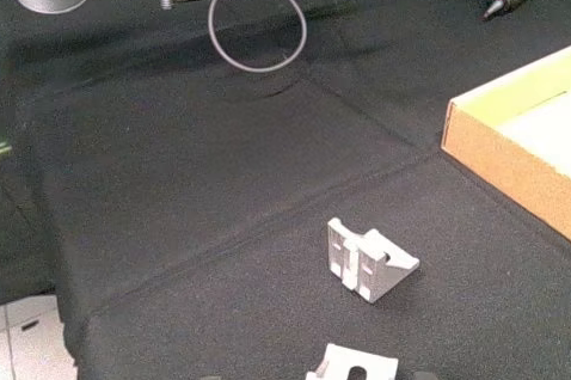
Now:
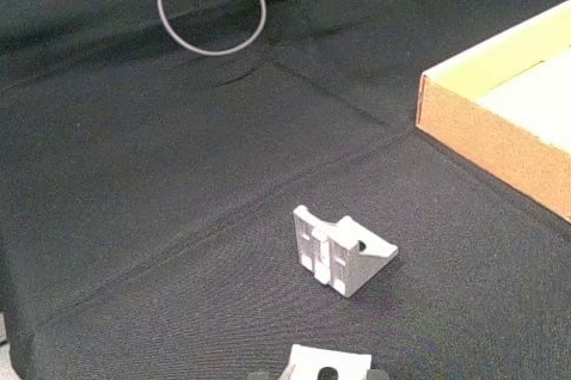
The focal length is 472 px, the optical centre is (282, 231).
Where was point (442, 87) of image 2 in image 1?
[468, 115]
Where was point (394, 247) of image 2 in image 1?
[416, 261]
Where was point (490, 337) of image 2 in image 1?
[499, 347]
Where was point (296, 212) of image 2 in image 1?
[330, 223]
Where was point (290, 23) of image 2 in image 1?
[327, 41]
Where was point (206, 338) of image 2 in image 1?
[242, 332]
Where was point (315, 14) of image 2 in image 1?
[351, 34]
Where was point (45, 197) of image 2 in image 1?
[98, 195]
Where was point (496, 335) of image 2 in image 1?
[504, 345]
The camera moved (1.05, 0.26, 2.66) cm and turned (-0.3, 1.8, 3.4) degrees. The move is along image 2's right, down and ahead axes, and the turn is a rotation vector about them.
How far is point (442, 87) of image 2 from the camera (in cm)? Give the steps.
Match in image 1: (468, 115)
Lens distortion: small
Corrected for the turn = (468, 115) rotated by (0.3, -1.8, -3.4) degrees = (444, 103)
Shift in y = 103 - 87 = 16 px
Pixels from centre = 103 - 231 = -128 px
Depth = (focal length * move down - pixels from centre * move ahead) / shift = (472 * 0.26 - (-128) * 2.66) / 16 = (122.72 - (-340.48)) / 16 = 463.2 / 16 = 28.9 cm
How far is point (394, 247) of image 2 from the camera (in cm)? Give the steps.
Match in image 1: (416, 261)
Lens distortion: small
Corrected for the turn = (416, 261) rotated by (0.3, -1.8, -3.4) degrees = (402, 251)
Shift in x = 402 - 394 = 8 px, too small to triangulate
Depth: about 24.2 cm
